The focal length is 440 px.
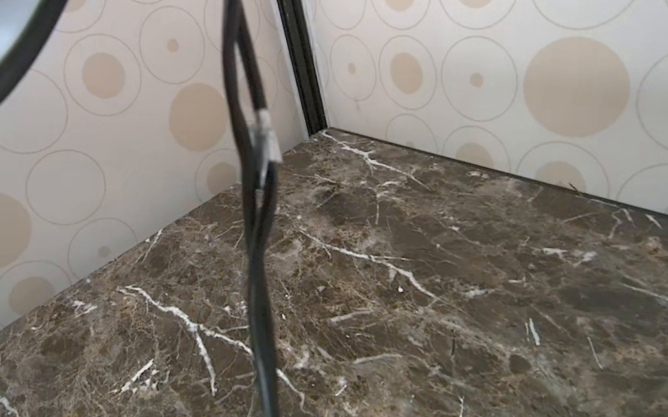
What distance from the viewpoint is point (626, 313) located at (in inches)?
15.01

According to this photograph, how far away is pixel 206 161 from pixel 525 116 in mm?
480

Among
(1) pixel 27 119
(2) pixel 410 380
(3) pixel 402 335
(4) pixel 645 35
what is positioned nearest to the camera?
(2) pixel 410 380

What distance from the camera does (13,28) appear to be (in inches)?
5.23

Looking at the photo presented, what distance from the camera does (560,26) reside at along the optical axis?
18.98 inches

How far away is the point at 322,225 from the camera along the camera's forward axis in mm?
554

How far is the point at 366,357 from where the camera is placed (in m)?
0.390

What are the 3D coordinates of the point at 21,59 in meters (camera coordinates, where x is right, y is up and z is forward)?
(-0.103, 0.046, 0.132)

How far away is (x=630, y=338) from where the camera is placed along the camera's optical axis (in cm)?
36.3

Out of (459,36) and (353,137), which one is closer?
(459,36)

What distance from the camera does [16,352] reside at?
1.555 ft

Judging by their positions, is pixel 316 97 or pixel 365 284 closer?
pixel 365 284

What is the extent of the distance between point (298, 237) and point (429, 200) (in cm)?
16.8

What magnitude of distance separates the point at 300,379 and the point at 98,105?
0.458m

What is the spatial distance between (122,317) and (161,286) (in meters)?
0.056

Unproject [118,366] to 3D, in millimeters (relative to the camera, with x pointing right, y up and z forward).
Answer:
(-225, -153, 430)

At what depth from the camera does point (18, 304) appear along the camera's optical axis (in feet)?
1.897

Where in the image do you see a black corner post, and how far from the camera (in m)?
[289,21], 0.734 m
